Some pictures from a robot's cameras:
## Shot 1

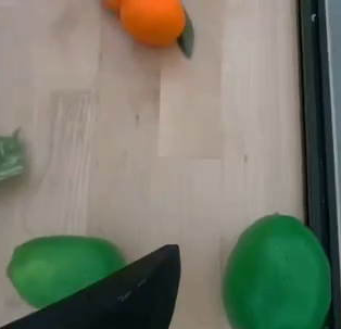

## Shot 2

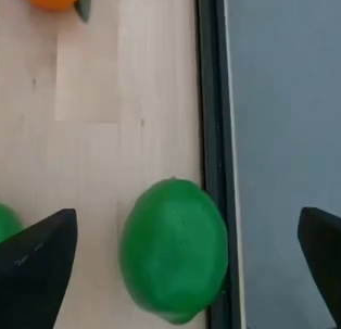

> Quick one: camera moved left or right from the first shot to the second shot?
Right
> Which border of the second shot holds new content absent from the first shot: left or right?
Right
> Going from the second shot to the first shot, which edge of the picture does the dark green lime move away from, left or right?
Left
